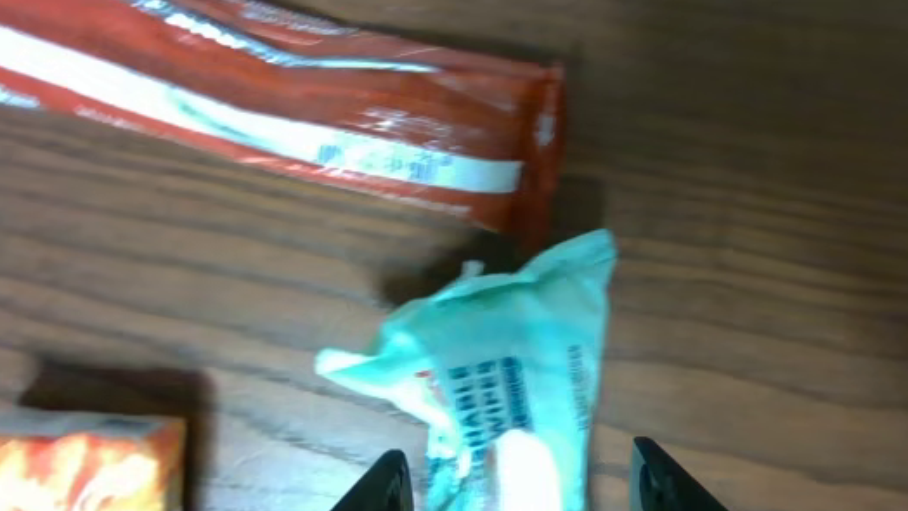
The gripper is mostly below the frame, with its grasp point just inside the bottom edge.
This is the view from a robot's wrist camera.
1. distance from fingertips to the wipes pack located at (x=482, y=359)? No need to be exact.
about 4 centimetres
